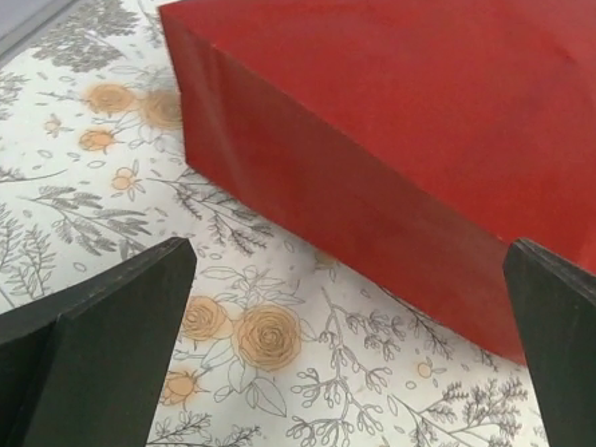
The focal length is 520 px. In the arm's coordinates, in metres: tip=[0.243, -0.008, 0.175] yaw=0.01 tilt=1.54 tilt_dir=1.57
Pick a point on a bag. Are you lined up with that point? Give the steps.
Bag: pixel (427, 105)
Going straight down, the gripper lands at: (265, 406)
Offset right in the picture ~ 0.040 m
Offset up in the picture ~ 0.091 m
Picture right, in the arm's axes = (cos(yaw), sin(yaw)) = (cos(0.01), sin(0.01)) = (1.000, 0.010)
Picture up, in the arm's axes = (-sin(yaw), cos(yaw)) = (-0.010, 1.000)
Move = offset right * picture right + offset up * picture up = 0.040 * (1.000, 0.010) + 0.091 * (-0.010, 1.000) = (0.039, 0.091) m
Target = tip + move = (0.243, -0.008) + (0.039, 0.091) = (0.282, 0.083) m
Length of the move = sqrt(0.039**2 + 0.091**2) = 0.099 m
Lined up (within 0.02 m)? 0.099 >= 0.02, so no
